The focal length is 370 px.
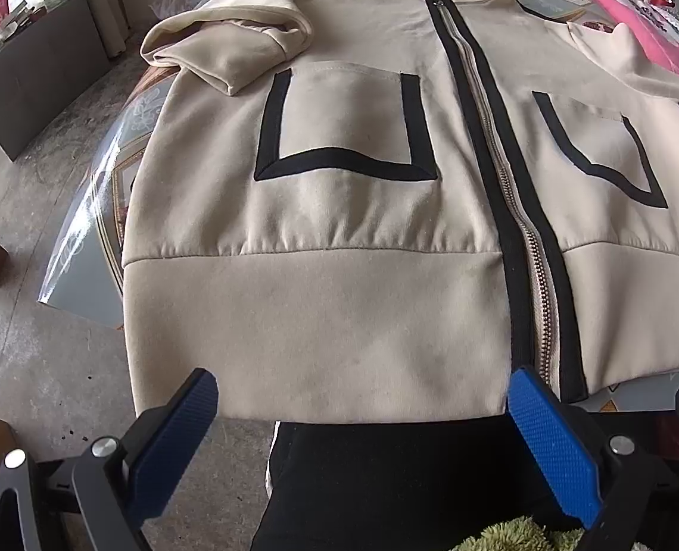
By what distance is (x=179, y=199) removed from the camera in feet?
0.655

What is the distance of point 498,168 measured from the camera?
215mm

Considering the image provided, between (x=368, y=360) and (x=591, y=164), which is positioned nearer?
(x=368, y=360)

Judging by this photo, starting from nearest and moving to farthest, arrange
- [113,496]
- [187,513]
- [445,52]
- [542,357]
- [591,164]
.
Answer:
1. [113,496]
2. [542,357]
3. [591,164]
4. [445,52]
5. [187,513]

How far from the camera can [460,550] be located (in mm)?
155

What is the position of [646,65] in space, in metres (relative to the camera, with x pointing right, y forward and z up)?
(0.401, 0.295, 0.282)

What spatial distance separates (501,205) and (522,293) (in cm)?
5.5

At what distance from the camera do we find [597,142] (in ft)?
0.762

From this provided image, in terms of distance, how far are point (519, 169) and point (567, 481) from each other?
8.06 inches

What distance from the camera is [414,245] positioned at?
0.185 m

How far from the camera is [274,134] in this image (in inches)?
8.75

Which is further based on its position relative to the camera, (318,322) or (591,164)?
(591,164)

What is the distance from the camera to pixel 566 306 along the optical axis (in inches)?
6.66

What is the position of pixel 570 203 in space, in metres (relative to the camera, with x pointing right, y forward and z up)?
(0.147, 0.199, 0.046)

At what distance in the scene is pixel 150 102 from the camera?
0.271m

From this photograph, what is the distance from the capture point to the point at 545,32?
1.052 ft

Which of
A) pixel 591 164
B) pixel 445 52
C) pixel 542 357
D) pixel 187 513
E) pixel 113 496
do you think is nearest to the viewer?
pixel 113 496

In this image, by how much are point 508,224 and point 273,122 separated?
163 mm

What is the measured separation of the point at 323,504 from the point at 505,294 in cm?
17.1

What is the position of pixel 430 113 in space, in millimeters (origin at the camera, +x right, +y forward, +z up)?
(64, 238, 116)

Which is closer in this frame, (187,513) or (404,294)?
(404,294)

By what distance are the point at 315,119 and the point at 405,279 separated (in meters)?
0.124

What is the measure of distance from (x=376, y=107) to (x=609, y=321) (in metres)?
0.205
